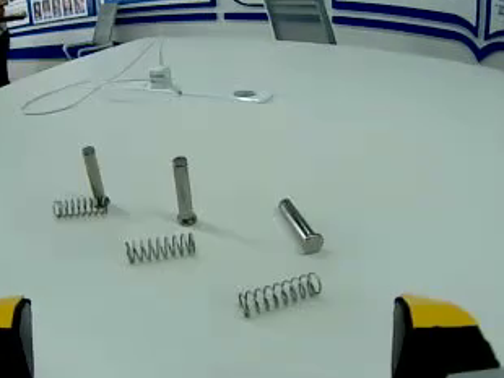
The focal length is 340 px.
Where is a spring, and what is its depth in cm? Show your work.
Location: (166, 247)
Edges: (125, 253), (195, 243)
Size in pixels = √((195 - 125)² + (253 - 243)²) = 71 px
Actual size ≈ 5.3 cm
Depth = focal length × actual size / size in pixels = 340 × 5.3 / 71 = 25.4 cm
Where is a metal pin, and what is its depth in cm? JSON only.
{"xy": [311, 242], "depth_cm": 23.2}
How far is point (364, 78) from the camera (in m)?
0.657
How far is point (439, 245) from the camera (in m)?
0.220
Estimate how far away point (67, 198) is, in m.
0.320
